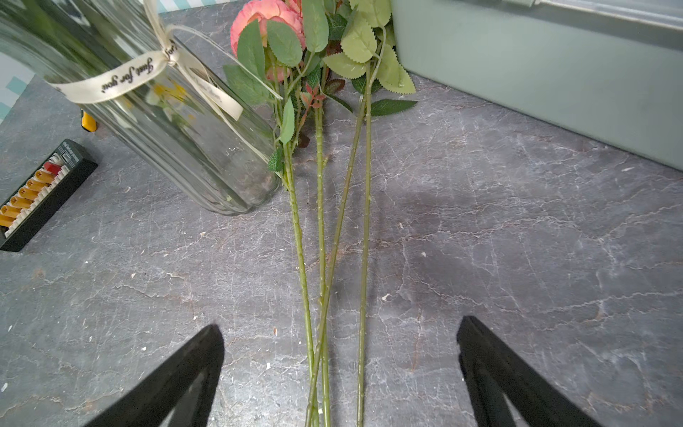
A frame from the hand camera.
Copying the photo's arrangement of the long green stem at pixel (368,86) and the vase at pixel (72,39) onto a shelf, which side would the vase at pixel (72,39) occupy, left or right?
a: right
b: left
b
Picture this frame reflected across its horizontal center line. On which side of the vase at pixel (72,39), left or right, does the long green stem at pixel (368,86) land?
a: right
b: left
a
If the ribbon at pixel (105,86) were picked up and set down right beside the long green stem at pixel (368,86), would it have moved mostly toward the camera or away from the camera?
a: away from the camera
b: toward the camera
a
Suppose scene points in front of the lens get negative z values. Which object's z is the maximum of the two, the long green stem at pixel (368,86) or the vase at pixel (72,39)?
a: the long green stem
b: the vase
b
